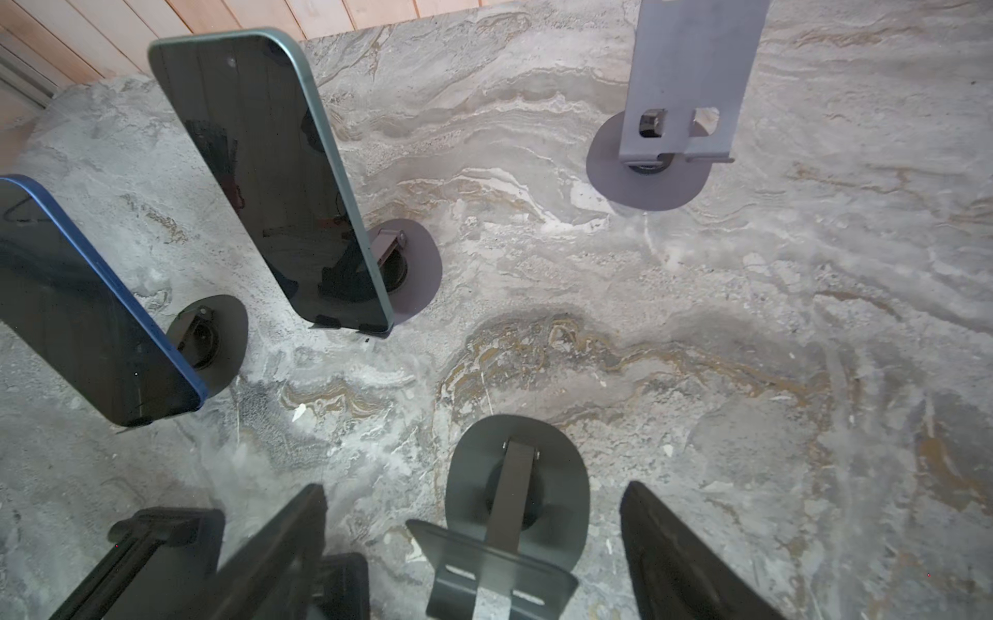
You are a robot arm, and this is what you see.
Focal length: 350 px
wrist camera vertical offset from the gripper's centerline to the empty lilac stand located at (687, 80)

10.6cm up.

How far must the fingertips go to be at the pale-edged phone located at (268, 182)?

Approx. 15.9cm.

Quick one: fingertip distance to the blue-edged phone located at (80, 306)?

Approx. 26.2cm.

How far apart sideways are the gripper tips and the empty lilac stand located at (687, 80), and in what direction?

11.2cm to the right.

